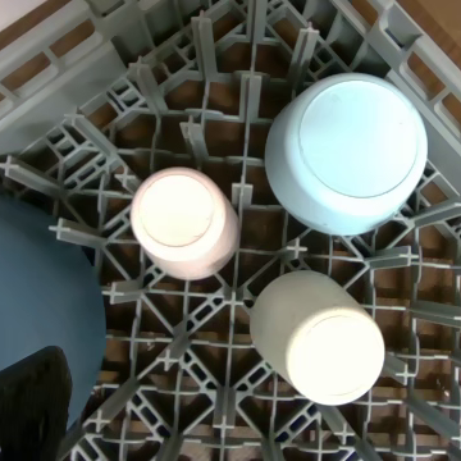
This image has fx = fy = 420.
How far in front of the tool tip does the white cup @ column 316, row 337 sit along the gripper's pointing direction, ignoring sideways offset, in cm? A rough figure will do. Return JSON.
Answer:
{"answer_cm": 11}
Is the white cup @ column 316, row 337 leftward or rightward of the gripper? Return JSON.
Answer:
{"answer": "right"}
